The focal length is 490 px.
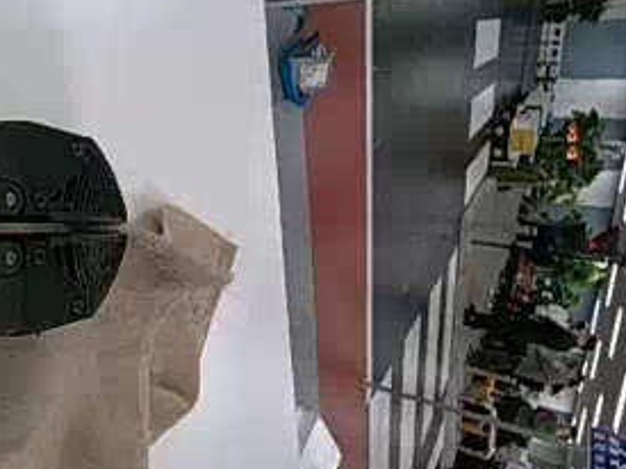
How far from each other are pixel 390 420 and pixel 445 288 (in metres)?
2.175

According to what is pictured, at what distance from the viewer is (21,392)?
36.6cm

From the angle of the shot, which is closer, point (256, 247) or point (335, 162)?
point (256, 247)

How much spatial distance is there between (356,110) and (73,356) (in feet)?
9.262

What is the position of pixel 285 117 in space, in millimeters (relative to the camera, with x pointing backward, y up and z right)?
(-2266, 542, -128)

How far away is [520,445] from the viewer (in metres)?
8.277

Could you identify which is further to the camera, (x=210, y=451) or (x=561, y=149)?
(x=561, y=149)

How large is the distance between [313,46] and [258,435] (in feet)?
6.006

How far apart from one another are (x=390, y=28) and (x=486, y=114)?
4.750m

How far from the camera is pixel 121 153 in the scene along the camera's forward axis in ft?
1.461

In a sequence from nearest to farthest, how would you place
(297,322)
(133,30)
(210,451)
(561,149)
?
(133,30)
(210,451)
(297,322)
(561,149)

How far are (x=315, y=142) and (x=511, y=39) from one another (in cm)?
773.8

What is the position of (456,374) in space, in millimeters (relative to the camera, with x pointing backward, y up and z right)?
(-8288, -2318, 2366)

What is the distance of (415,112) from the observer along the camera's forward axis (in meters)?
4.202

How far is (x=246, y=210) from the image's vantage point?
636 millimetres

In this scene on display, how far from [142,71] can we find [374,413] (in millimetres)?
4294

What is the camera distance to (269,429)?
78.7 centimetres

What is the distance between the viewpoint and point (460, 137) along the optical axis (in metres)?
6.075

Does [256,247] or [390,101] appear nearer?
[256,247]

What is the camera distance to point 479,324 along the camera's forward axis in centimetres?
810.2

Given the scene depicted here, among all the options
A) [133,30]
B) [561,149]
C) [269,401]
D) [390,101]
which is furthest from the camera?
[561,149]

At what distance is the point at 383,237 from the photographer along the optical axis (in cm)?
386.4

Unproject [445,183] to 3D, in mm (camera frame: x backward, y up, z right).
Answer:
(-5643, 583, 1488)
